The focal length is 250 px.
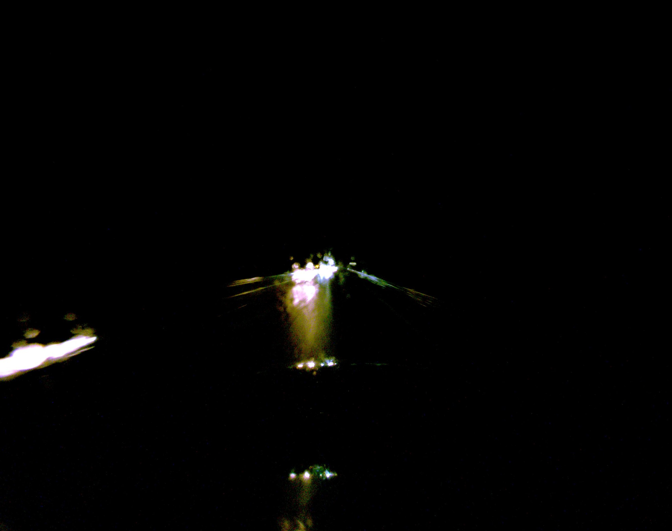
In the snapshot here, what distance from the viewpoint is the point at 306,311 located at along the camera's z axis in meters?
8.53

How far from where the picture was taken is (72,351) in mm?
2663

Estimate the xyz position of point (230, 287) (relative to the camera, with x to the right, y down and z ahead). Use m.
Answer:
(-2.58, 0.54, 5.90)

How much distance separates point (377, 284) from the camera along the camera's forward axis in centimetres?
1792

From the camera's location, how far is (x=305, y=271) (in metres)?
24.2

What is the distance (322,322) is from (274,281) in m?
18.3

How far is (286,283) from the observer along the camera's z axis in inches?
900

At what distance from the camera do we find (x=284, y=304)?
1020 centimetres

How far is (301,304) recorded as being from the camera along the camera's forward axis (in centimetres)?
1031

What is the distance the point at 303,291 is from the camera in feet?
78.8

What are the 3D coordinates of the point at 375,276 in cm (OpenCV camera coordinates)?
(422, 149, 3047)

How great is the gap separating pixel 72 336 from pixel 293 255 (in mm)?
34007

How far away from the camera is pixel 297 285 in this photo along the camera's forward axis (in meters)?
24.0

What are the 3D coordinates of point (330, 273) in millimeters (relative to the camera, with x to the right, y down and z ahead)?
(-2116, 1930, 53205)

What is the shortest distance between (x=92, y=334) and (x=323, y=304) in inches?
304

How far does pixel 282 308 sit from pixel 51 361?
6.84 m

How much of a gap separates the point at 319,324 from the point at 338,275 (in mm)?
72178
